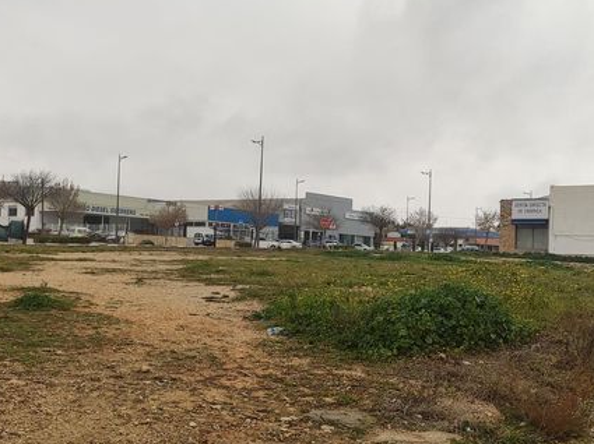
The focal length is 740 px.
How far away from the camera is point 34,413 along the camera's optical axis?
641 cm

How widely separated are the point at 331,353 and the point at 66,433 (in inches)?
188

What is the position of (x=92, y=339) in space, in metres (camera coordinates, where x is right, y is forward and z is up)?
(-2.73, 10.26, -1.60)

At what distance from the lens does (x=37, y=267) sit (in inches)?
1019

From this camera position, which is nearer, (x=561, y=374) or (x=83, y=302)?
(x=561, y=374)

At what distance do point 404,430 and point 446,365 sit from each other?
118 inches

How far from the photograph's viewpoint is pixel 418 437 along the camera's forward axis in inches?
253

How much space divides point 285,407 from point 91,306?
25.0 feet

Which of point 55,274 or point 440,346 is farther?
point 55,274

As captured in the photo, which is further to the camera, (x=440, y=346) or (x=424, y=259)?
(x=424, y=259)

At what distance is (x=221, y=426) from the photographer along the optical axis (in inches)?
254

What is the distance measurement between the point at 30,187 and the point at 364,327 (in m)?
65.6

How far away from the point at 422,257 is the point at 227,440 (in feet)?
134

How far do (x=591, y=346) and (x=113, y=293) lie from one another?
1064 cm

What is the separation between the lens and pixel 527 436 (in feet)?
21.4

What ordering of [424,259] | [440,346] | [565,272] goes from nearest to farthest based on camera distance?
[440,346] → [565,272] → [424,259]

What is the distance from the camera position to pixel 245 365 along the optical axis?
9.18 m

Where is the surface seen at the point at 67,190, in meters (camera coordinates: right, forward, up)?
(-24.33, 82.09, 3.27)

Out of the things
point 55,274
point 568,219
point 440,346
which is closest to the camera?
point 440,346

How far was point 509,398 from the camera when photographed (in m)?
7.53

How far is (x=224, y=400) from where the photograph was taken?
738cm

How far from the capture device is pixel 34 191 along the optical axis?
72.7 meters

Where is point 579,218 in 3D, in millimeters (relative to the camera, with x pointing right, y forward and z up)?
(24451, 62658, 283)
